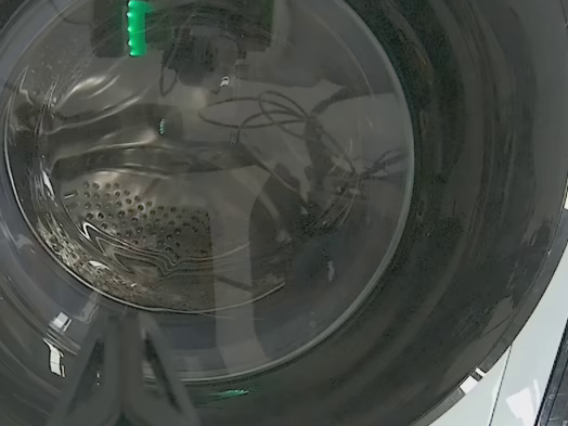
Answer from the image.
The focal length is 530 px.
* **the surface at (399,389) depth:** 38.5 centimetres
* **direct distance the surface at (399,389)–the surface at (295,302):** 8.8 centimetres
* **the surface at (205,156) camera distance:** 36.4 centimetres
